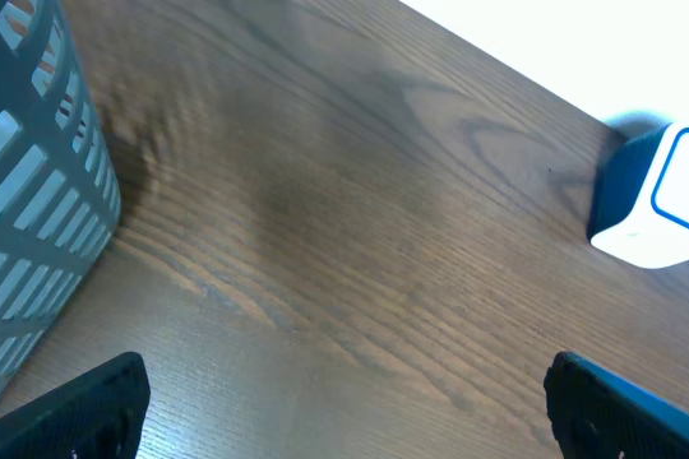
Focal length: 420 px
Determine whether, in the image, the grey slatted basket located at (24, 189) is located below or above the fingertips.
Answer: Above
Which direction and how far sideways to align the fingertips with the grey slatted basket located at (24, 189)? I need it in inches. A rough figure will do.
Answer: Left by 6 in
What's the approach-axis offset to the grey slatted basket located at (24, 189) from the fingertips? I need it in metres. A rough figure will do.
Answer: 0.10 m
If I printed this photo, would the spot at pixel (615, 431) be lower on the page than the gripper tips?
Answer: Yes
